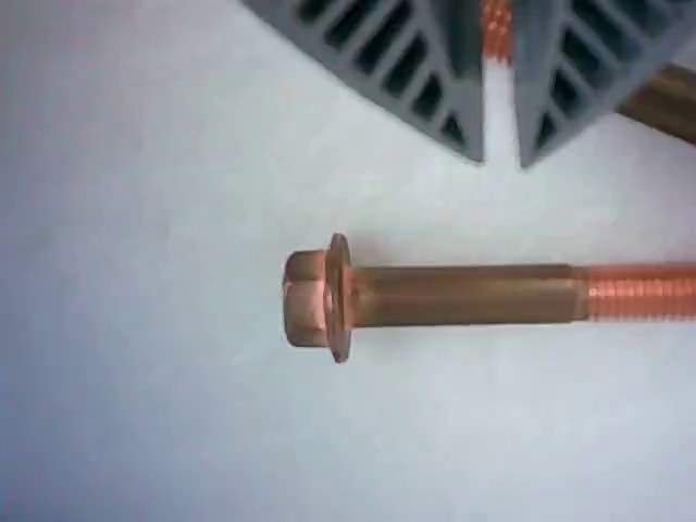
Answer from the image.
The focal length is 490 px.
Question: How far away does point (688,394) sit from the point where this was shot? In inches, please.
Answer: 7.0

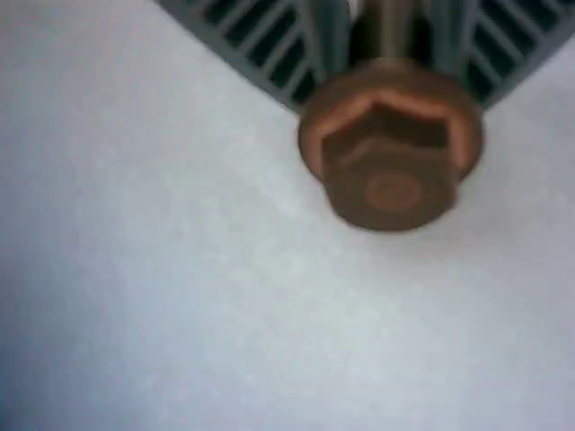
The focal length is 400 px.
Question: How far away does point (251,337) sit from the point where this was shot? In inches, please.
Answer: 6.5

